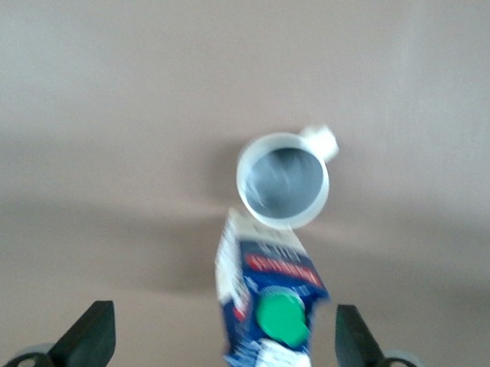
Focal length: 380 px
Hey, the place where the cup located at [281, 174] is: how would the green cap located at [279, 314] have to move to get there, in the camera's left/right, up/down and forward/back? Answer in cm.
1.7 centimeters right, 9.7 centimeters up, 18.4 centimeters forward.
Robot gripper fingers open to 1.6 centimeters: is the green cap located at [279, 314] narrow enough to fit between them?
No.
